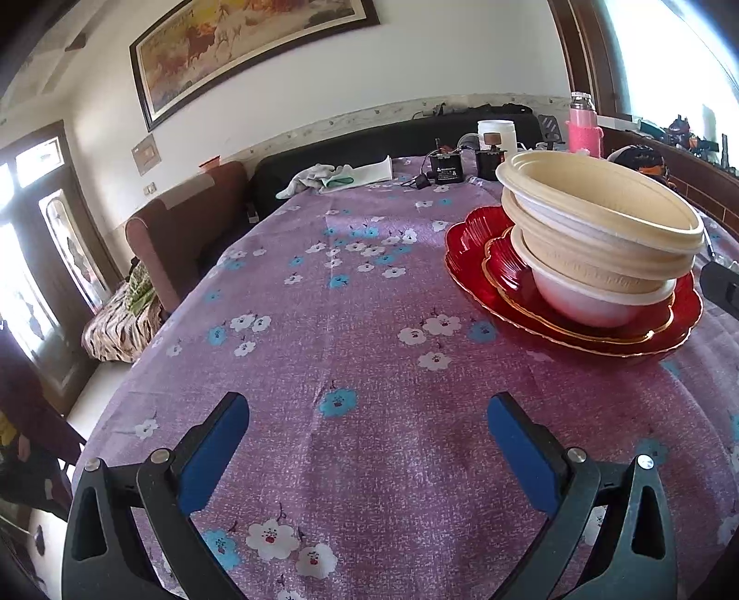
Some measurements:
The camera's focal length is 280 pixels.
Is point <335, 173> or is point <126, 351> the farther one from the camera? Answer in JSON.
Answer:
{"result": "point <126, 351>"}
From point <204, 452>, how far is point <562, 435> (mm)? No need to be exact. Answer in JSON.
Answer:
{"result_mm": 155}
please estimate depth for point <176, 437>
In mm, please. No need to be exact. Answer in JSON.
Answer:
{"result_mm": 159}
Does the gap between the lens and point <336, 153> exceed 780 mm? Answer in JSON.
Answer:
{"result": true}
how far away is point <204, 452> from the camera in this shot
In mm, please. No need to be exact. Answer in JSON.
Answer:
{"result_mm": 69}
